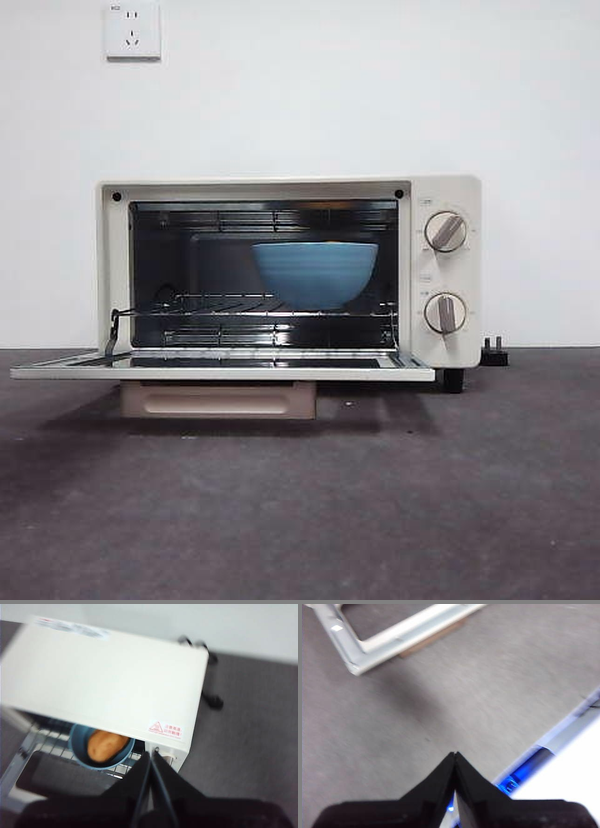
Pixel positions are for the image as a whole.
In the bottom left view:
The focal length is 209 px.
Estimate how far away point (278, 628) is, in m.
0.55
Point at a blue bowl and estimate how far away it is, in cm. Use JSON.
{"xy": [77, 744], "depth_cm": 38.9}
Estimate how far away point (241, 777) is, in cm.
49.3
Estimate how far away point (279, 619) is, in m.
0.52
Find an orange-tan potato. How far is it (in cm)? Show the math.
Location: (106, 746)
Edges: (88, 743), (119, 751)
Apparent span = sqrt((119 - 88)^2 + (751 - 743)^2) = 32 px
Real span: about 6.1 cm
Distance = focal length * real span / apparent span = 209 * 6.1 / 32 = 39.8 cm
